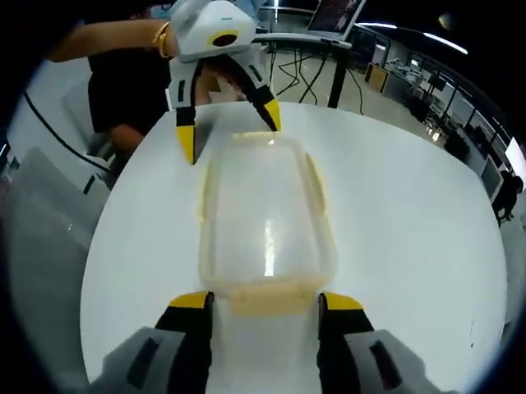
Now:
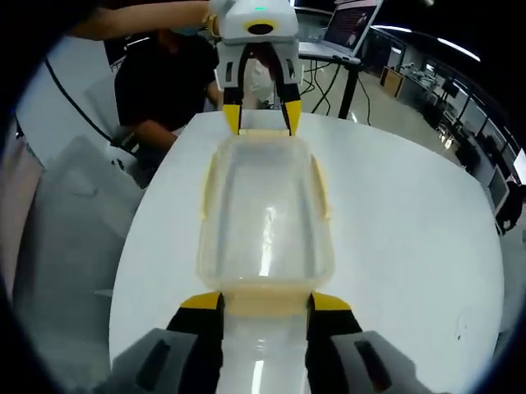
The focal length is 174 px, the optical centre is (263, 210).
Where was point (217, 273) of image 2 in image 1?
hidden
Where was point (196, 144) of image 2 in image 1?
[159, 146]
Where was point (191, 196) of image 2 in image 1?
[146, 212]
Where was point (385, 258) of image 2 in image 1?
[399, 279]
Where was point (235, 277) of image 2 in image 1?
hidden
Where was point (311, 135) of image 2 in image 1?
[297, 126]
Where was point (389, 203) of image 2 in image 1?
[398, 207]
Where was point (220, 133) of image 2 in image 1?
hidden
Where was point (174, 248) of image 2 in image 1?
[129, 280]
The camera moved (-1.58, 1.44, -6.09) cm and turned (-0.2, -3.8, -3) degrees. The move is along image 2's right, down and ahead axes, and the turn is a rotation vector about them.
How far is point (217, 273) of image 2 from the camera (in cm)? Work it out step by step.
Match in image 1: hidden, so can't triangulate
Depth ≈ 15.9 cm
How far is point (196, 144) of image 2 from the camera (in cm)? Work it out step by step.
Match in image 1: (159, 146)
Lens distortion: too large to triangulate
Depth ≈ 28.7 cm
